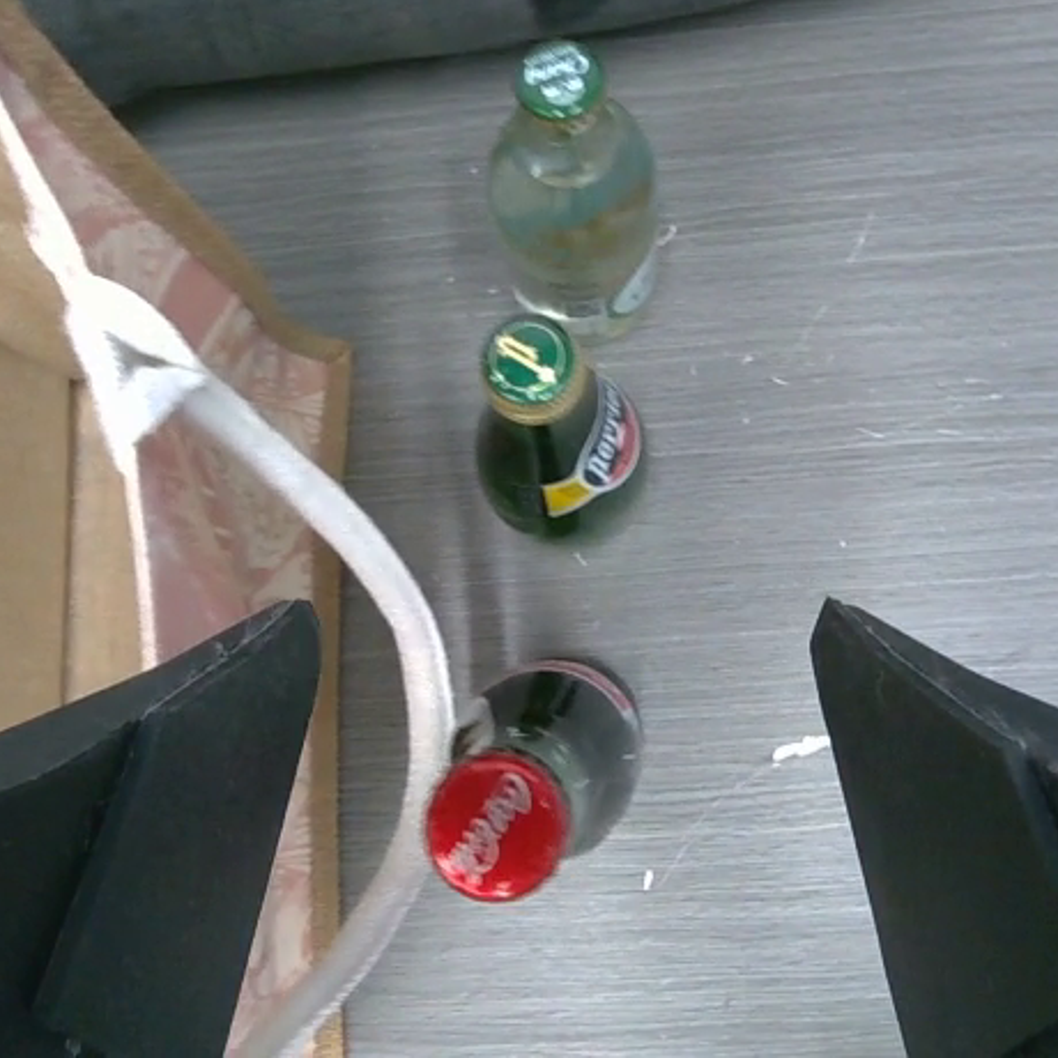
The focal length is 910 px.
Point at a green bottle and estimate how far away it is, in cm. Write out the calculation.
Position in the image: (571, 178)
Endpoints: (488, 198), (653, 185)
Apparent size = √((653 - 488)² + (198 - 185)²) = 166 px
Actual size ≈ 5.9 cm
Depth = focal length × actual size / apparent size = 910 × 5.9 / 166 = 32.3 cm
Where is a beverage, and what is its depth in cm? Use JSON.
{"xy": [539, 780], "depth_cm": 17.0}
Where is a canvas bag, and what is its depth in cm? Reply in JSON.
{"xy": [70, 518], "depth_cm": 43.4}
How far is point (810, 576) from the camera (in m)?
0.410
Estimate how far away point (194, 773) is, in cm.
10.2
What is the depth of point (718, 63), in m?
0.447
